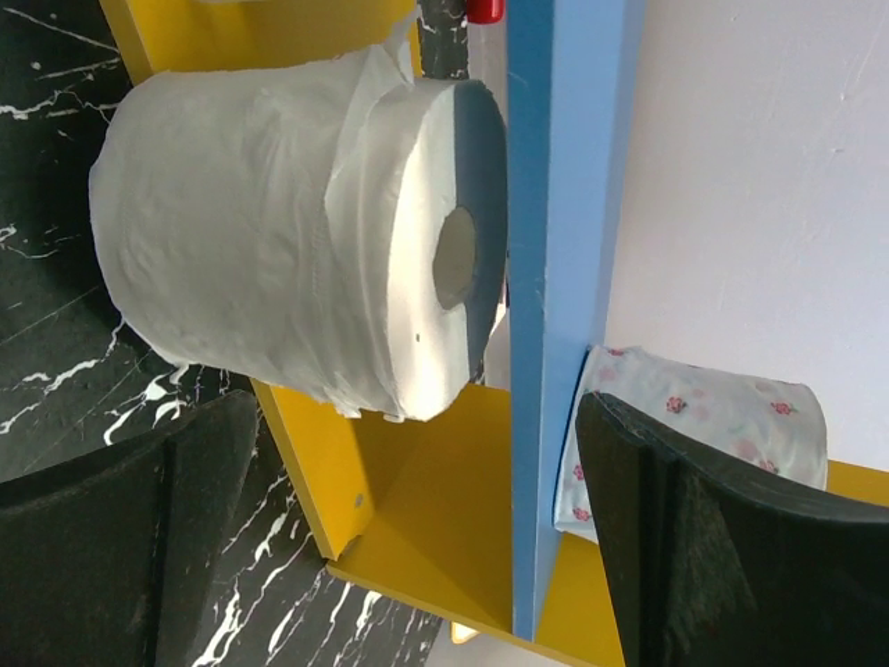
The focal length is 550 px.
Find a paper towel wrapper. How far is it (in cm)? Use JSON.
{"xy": [300, 221], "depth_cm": 13.8}
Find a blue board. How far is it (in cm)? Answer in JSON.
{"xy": [572, 47], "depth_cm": 14.3}
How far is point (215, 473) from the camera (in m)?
0.120
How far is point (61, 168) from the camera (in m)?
0.167
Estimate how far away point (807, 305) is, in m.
0.502
